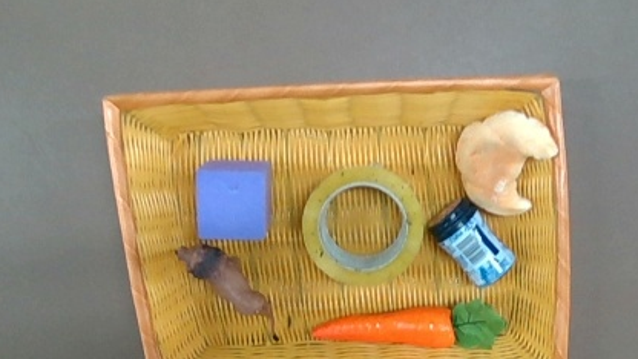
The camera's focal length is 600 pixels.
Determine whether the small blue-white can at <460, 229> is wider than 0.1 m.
no
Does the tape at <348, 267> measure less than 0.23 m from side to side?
yes
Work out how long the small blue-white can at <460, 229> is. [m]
Estimated 0.08 m.
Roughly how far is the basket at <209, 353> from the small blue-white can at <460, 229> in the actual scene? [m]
Just about 0.28 m.
